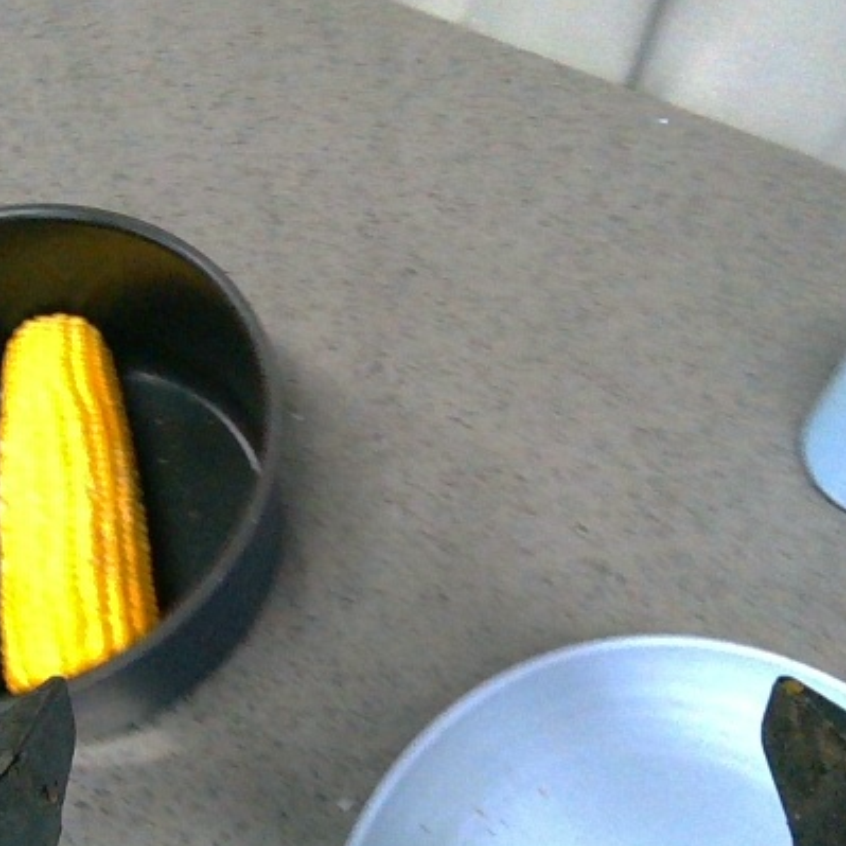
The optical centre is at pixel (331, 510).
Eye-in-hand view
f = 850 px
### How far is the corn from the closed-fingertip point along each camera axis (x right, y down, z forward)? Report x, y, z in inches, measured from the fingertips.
[-3.6, -0.3, 6.9]

